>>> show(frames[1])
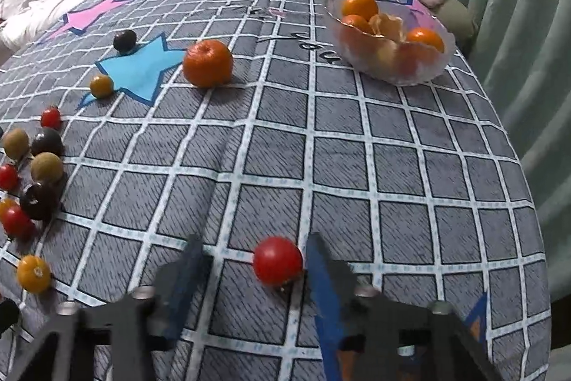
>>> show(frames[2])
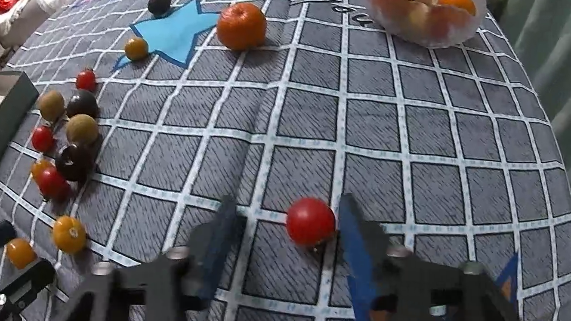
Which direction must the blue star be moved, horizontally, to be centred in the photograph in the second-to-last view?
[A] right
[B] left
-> A
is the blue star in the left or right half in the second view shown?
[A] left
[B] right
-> A
